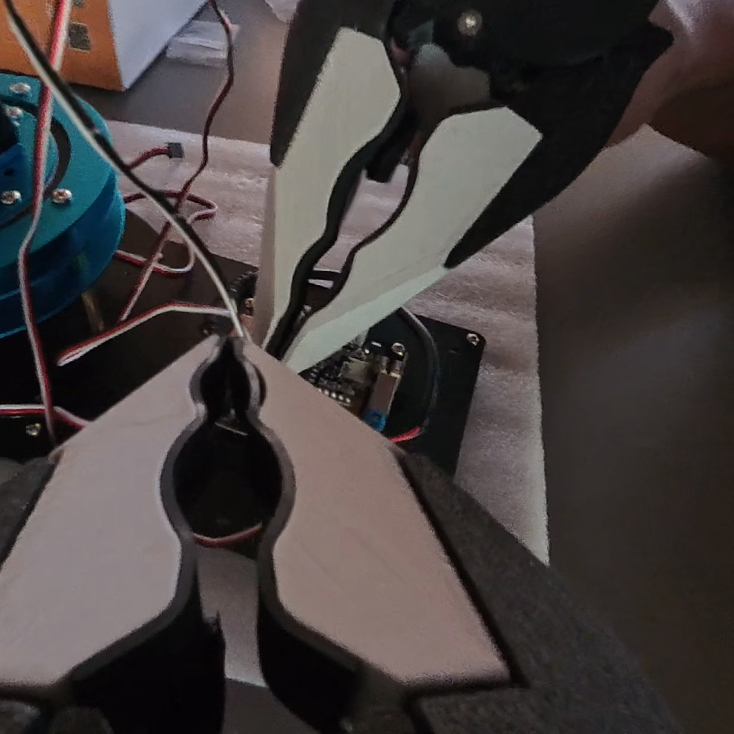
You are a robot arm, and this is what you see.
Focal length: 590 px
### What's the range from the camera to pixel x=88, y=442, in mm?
90 mm.

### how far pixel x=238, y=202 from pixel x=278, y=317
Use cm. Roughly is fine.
16 cm.

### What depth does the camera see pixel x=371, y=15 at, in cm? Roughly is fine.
17 cm.

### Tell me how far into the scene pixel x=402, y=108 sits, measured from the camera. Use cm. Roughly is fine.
17 cm.

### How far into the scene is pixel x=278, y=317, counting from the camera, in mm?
184 mm.

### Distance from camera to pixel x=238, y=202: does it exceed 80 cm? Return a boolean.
False

